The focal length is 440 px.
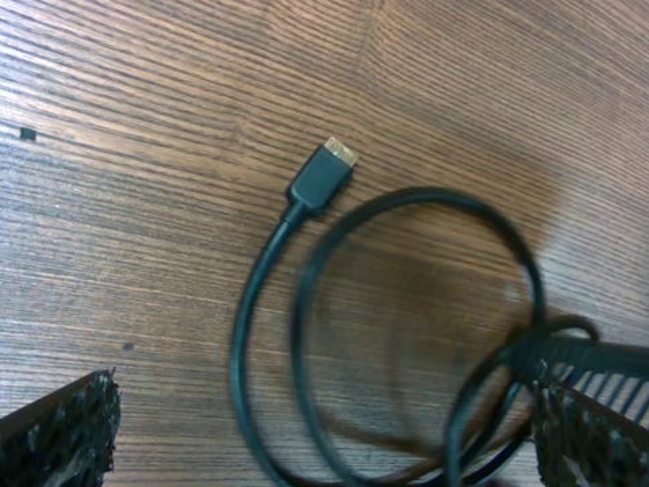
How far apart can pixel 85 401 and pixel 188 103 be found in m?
0.093

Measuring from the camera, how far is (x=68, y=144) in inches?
5.09

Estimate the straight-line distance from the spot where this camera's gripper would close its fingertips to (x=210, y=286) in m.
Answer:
0.070

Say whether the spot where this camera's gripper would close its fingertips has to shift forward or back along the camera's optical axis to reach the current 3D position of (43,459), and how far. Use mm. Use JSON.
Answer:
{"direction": "back", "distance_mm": 22}

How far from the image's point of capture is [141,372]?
0.472ft

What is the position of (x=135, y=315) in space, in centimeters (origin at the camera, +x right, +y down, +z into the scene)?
(-6.0, 2.3, 14.1)

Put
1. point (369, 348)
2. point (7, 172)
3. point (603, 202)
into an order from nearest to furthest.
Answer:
point (7, 172) → point (369, 348) → point (603, 202)

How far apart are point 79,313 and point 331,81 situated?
113 millimetres

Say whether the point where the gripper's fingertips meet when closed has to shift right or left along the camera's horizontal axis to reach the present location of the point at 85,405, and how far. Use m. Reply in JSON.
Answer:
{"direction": "left", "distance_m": 0.047}

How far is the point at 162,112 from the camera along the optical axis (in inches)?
5.41

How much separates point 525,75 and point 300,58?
102mm

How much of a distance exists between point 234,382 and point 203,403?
1.3cm

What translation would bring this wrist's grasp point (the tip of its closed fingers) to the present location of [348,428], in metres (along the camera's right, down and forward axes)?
(0.008, 0.040, 0.080)

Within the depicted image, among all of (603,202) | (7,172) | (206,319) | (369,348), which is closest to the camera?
(7,172)

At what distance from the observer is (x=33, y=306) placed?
13.1 cm

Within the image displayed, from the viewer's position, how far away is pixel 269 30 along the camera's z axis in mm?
146

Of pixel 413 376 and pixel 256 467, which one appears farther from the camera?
pixel 413 376

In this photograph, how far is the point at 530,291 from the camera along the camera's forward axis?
203 mm

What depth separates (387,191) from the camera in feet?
0.556

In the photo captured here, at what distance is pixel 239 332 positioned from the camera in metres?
0.154

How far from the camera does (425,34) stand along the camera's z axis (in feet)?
0.550

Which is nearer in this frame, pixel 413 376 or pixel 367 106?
pixel 367 106

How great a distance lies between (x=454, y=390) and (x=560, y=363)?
4.5cm

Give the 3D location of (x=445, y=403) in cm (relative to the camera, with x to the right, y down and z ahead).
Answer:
(5.3, 7.1, 19.2)

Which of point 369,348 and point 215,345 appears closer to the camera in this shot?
point 215,345

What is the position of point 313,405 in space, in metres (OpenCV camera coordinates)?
(-0.004, 0.062, 0.168)

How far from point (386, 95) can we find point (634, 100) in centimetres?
14.2
